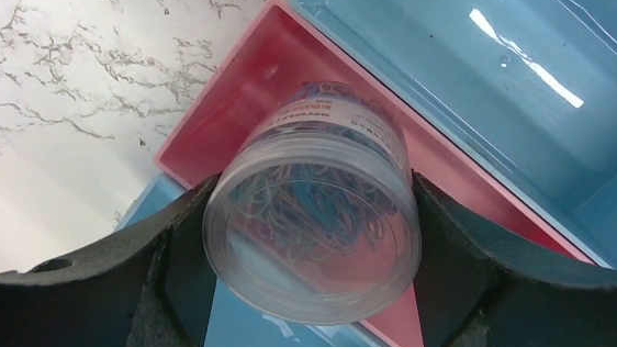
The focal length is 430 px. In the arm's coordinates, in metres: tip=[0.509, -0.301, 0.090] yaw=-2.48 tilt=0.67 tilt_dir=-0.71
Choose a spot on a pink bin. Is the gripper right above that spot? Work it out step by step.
Pink bin: at (282, 53)
Where the gripper would land: (314, 180)
Offset right in the picture ≈ -0.026 m
Offset up in the picture ≈ 0.039 m
Picture right, in the arm's axes = (cos(yaw), sin(yaw)) = (cos(-2.48), sin(-2.48)) = (-0.789, -0.614)
Picture up, in the arm's axes = (-sin(yaw), cos(yaw)) = (0.614, -0.789)
Move = offset right * picture right + offset up * picture up = -0.026 * (-0.789, -0.614) + 0.039 * (0.614, -0.789) = (0.044, -0.015) m
Goal = tip + move = (0.509, -0.301) + (0.044, -0.015) = (0.553, -0.316) m
Length of the move = sqrt(0.044^2 + (-0.015)^2) = 0.046 m
Lined up (within 0.02 m)? 0.046 >= 0.02, so no
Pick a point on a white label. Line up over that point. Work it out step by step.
White label: at (336, 111)
Where the gripper would land: (314, 180)
Offset right in the picture ≈ 0.009 m
Offset up in the picture ≈ 0.027 m
Picture right, in the arm's axes = (cos(yaw), sin(yaw)) = (cos(-2.48), sin(-2.48)) = (-0.789, -0.614)
Picture up, in the arm's axes = (-sin(yaw), cos(yaw)) = (0.614, -0.789)
Move = offset right * picture right + offset up * picture up = 0.009 * (-0.789, -0.614) + 0.027 * (0.614, -0.789) = (0.009, -0.027) m
Goal = tip + move = (0.509, -0.301) + (0.009, -0.027) = (0.518, -0.328) m
Length of the move = sqrt(0.009^2 + (-0.027)^2) = 0.028 m
Lined up to begin with (within 0.02 m)? 0.028 >= 0.02, so no
